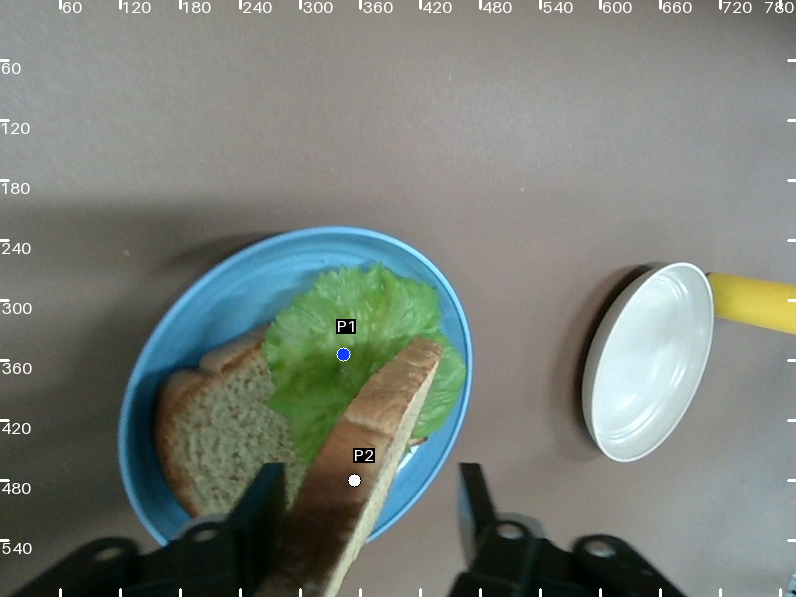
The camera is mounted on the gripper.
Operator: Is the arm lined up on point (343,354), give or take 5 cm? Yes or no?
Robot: Yes
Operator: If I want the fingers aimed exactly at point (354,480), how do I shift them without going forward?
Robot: 0.3 cm left and 1.4 cm up in the gripper's frame.
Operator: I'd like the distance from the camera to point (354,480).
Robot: It's about 13.8 cm away.
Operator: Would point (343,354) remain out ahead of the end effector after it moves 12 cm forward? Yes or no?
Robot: No
